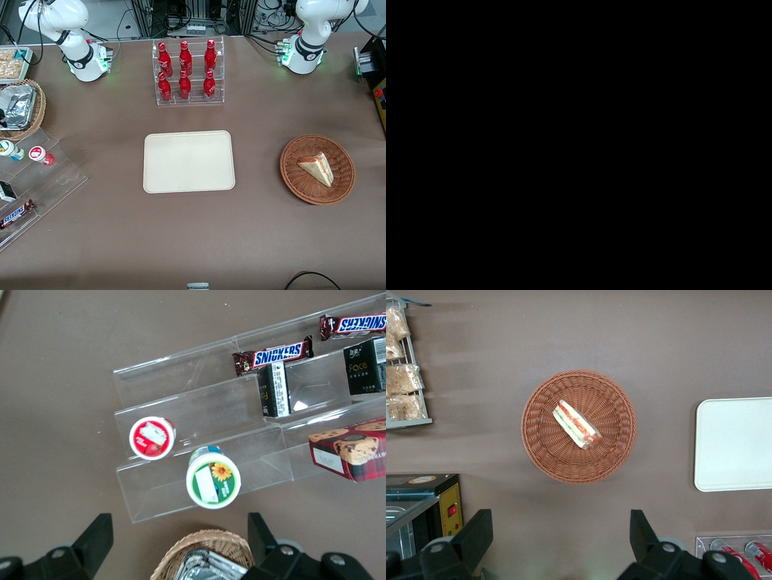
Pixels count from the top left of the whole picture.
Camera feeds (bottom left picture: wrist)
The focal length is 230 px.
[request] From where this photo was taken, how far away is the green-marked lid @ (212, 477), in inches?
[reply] 9.1 in
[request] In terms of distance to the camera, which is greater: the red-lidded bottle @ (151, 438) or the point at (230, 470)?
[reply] The red-lidded bottle @ (151, 438)
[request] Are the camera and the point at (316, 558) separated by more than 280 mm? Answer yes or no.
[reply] Yes
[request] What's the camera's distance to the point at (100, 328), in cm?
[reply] 44.2 cm
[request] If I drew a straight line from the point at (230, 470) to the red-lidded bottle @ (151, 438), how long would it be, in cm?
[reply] 10.8 cm
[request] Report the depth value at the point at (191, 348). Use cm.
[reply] 44.8 cm
